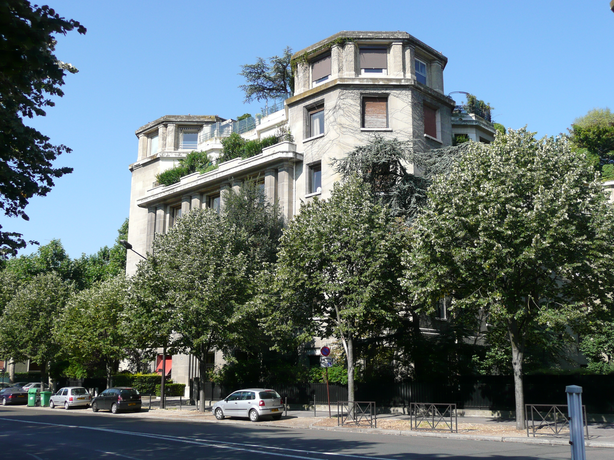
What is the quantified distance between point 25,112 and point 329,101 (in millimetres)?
25246

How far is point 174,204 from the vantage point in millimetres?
45656

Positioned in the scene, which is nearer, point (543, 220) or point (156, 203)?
point (543, 220)

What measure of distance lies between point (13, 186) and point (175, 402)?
29.2 metres

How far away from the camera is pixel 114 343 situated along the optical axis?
36938 mm

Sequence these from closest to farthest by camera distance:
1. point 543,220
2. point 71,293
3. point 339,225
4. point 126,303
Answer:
point 543,220 < point 339,225 < point 126,303 < point 71,293

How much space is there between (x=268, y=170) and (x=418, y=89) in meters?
11.4

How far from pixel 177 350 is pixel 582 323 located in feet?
67.7

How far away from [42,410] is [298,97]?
26.6 m

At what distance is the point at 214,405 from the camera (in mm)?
26594

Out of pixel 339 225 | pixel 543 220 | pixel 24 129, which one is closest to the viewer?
pixel 24 129

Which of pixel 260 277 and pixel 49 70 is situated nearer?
pixel 49 70

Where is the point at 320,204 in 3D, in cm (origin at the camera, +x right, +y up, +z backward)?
(61, 121, -2503)

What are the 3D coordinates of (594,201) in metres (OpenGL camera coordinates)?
(10.44, 1.03, -19.34)

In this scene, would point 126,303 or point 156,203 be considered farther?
point 156,203

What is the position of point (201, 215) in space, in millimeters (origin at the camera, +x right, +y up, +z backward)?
(-6308, 867, -31906)

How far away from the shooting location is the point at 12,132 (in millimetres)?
10430

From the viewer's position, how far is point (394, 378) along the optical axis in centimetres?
2752

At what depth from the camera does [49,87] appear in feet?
39.6

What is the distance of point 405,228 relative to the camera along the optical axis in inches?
991

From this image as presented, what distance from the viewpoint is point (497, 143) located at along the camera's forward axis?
21000 mm

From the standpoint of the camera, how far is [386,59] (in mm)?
36094

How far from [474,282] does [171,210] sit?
32.2 metres
